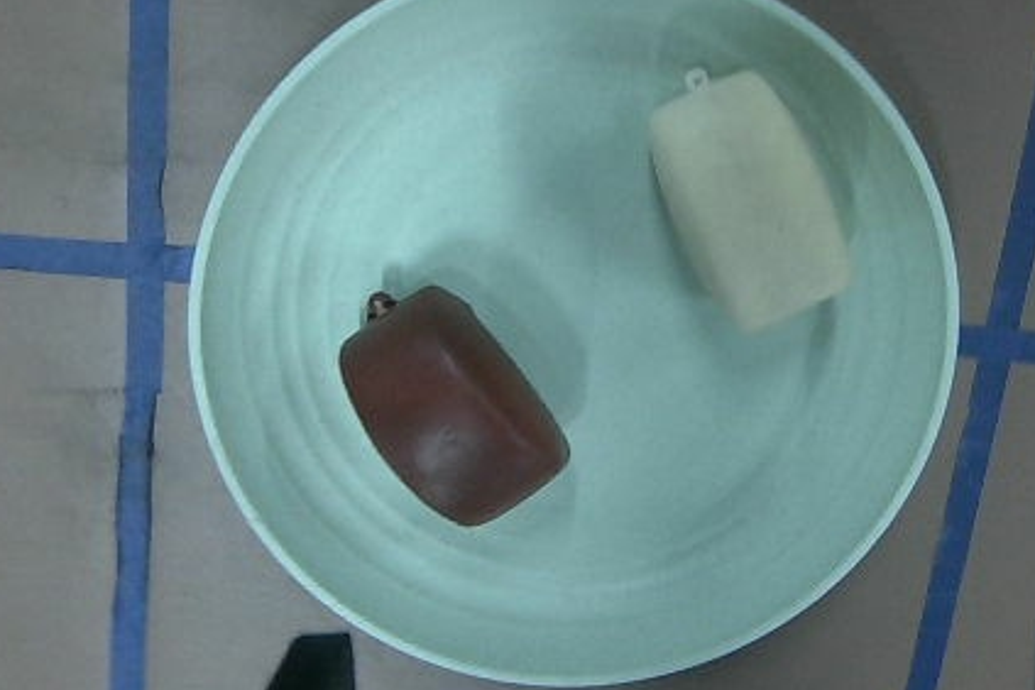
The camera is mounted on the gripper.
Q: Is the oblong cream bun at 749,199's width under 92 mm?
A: yep
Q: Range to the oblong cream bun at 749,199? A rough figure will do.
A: The z-distance from the camera to the oblong cream bun at 749,199 is 28 cm.
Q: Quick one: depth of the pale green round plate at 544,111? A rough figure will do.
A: The pale green round plate at 544,111 sits 30 cm from the camera.
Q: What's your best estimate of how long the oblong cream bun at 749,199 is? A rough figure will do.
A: The object referred to as the oblong cream bun at 749,199 is roughly 7 cm long.
